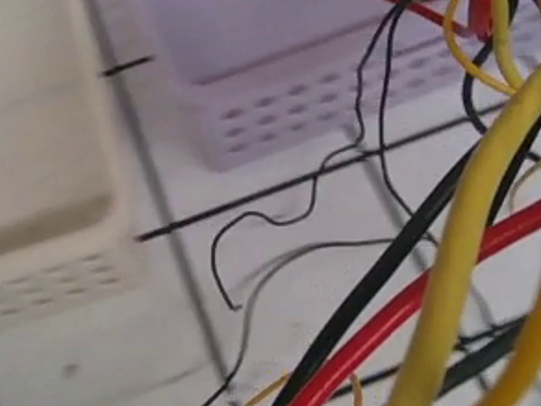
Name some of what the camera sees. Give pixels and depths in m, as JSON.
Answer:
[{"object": "purple basket", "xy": [299, 110], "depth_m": 0.327}]

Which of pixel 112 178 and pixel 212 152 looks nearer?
pixel 112 178

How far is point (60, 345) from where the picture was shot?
12.65 inches

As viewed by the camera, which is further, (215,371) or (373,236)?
(373,236)

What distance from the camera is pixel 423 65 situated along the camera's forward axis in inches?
13.29

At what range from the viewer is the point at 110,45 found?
0.393 metres

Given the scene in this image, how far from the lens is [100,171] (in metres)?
0.358

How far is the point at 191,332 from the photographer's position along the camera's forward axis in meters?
0.321

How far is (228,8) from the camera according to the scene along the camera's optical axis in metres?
0.400

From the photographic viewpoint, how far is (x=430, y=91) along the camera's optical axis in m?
0.369

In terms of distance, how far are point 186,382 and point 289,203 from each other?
0.096m

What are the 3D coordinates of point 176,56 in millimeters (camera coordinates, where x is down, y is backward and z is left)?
(-77, -387, 50)

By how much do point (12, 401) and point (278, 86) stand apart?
0.580 feet

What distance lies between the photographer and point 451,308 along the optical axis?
6.3 centimetres

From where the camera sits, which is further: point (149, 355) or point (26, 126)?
point (26, 126)

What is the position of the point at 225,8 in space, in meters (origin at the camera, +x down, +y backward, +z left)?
(-0.106, -0.400, 0.025)

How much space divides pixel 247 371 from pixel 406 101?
15.4 cm

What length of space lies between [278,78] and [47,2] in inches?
7.26
